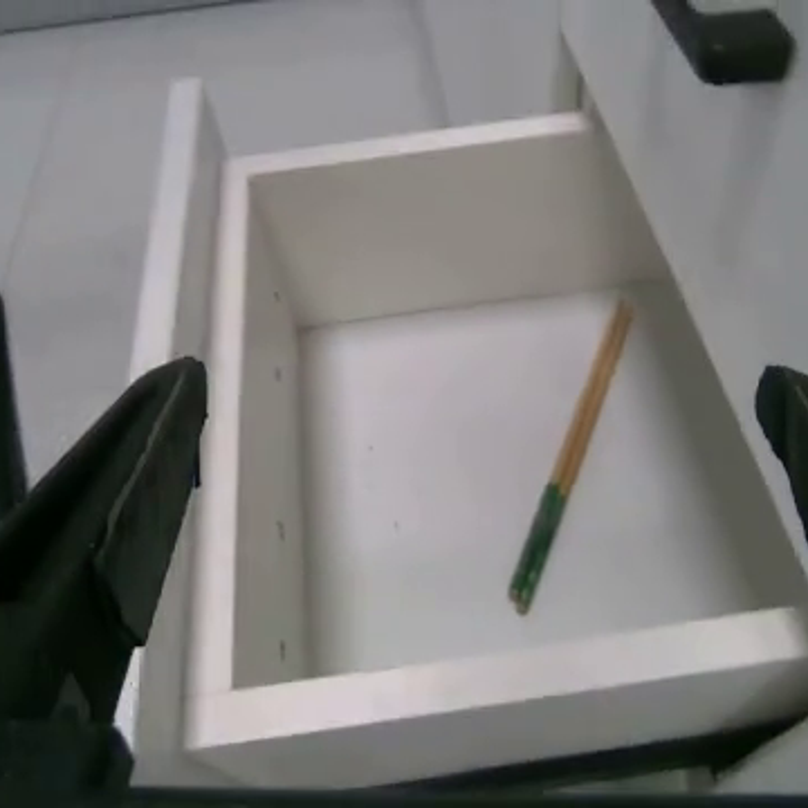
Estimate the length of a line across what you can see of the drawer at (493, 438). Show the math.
Actual size: about 34.6 cm
Endpoints: (485, 767), (501, 123)
Size in the image = sqrt((501 - 485)^2 + (767 - 123)^2) = 644 px
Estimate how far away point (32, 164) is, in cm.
127.8
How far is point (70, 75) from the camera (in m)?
1.431
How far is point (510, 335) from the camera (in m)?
0.520
